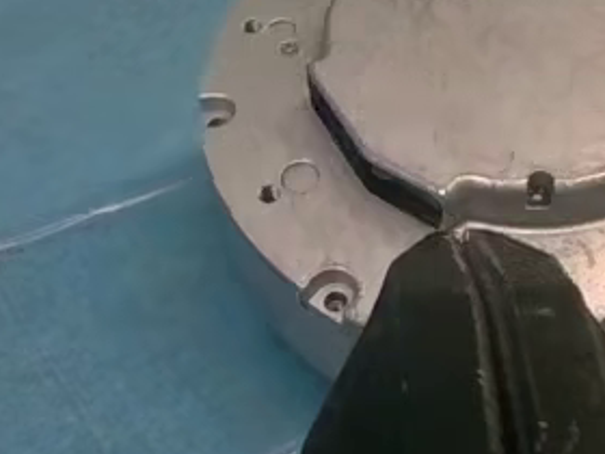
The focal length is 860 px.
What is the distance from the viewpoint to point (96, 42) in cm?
19.2

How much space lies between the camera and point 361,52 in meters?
0.12

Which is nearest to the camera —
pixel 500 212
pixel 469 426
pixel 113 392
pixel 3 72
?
pixel 469 426

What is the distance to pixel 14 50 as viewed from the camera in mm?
192

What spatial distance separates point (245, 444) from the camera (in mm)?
126

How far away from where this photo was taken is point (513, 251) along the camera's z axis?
89 millimetres

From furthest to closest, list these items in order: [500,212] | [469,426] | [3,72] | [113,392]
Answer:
[3,72]
[113,392]
[500,212]
[469,426]

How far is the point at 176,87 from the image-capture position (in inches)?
7.11

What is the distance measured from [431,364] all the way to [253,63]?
0.07m

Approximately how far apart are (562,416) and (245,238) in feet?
0.20

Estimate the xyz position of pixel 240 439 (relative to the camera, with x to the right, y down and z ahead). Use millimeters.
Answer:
(-9, 31, 126)

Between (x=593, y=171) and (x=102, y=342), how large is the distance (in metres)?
0.08

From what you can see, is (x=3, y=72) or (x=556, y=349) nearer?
(x=556, y=349)

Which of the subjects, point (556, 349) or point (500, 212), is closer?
point (556, 349)

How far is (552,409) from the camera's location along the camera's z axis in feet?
0.21

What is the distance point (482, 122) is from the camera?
11.2 centimetres

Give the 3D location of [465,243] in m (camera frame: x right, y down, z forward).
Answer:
(0.018, 0.002, 0.094)

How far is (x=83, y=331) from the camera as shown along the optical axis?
0.460ft

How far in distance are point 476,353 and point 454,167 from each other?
0.04m

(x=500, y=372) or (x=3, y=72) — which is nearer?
(x=500, y=372)

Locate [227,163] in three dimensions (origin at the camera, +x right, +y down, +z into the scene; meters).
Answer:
(-0.011, -0.009, 0.123)

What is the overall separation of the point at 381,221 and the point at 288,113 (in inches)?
0.93

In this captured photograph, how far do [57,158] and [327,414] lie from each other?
0.11 m
